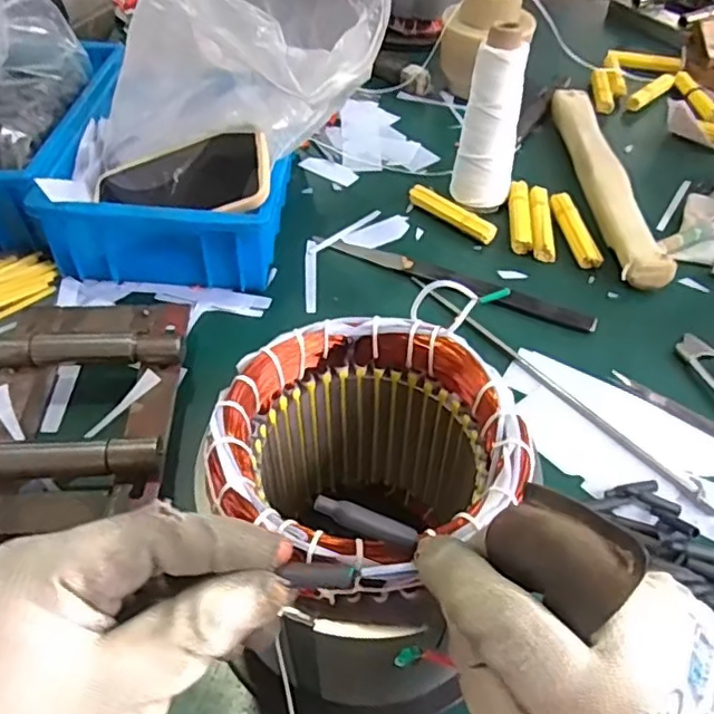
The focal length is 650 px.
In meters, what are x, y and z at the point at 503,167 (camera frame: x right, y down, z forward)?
(0.150, -0.193, 0.660)

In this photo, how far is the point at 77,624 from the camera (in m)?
0.191

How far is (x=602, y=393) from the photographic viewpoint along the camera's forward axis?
0.516 meters

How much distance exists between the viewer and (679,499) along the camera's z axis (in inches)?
17.93

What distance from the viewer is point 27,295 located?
0.565 m

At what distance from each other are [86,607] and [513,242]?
20.82 inches

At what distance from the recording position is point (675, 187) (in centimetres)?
72.8

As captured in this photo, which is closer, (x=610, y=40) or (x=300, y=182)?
(x=300, y=182)

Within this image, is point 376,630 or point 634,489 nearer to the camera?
point 376,630

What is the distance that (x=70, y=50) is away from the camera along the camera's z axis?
660 mm

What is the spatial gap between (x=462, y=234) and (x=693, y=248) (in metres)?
0.222

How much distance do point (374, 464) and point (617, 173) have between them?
0.442m

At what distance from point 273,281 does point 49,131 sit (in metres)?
0.250

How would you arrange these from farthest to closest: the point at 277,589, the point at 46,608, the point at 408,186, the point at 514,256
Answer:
the point at 408,186, the point at 514,256, the point at 277,589, the point at 46,608

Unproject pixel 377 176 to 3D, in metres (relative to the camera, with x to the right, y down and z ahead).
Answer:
(0.023, -0.198, 0.712)

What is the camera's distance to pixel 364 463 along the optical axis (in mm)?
399

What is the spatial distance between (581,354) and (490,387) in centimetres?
29.0

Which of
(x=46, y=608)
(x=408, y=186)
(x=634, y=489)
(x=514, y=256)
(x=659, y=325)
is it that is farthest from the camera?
(x=408, y=186)

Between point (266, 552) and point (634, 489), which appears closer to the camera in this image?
point (266, 552)

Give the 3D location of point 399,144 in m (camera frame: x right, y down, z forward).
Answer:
(0.051, -0.253, 0.772)

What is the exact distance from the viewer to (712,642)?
0.652ft

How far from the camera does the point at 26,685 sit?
184mm

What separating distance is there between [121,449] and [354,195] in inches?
15.40
